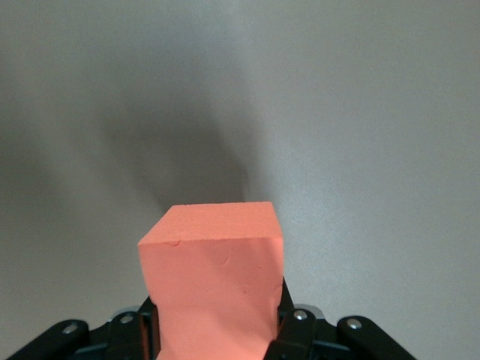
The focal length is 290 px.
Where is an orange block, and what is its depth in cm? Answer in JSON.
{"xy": [212, 256], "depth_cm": 12.0}
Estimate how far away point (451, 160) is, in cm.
23.7
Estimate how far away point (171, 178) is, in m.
0.24
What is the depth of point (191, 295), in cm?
12.4
